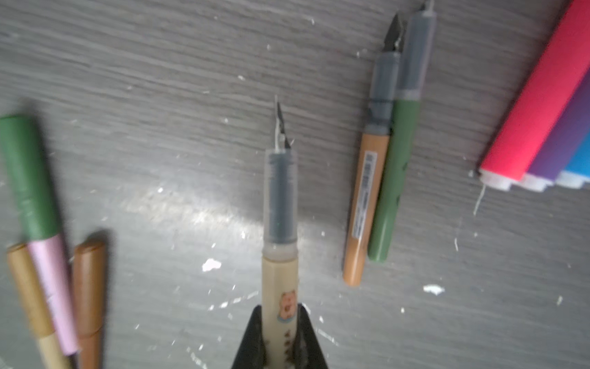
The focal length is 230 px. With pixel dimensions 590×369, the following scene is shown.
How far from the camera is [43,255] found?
0.114m

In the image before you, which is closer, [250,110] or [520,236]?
[250,110]

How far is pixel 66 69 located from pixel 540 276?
0.277 metres

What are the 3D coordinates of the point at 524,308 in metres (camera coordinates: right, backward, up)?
(0.146, -0.158, -0.074)

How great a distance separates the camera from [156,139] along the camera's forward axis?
0.111m

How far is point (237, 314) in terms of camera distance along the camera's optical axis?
147mm

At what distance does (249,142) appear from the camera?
11.4 centimetres

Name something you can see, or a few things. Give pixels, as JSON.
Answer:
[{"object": "bare cream pen", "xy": [280, 248]}]

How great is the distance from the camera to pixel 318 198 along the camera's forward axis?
0.412 feet

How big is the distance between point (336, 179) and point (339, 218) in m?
0.021

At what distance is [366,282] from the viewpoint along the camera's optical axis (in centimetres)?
14.5

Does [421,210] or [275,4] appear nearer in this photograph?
[275,4]

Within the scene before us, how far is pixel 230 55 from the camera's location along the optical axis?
0.336 feet

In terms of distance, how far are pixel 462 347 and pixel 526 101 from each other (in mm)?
150

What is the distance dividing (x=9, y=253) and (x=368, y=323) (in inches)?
8.27

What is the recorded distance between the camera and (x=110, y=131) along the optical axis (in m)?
0.108

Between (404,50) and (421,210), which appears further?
(421,210)

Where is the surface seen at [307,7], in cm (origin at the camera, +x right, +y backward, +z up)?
(0.5, -10.0, 7.1)
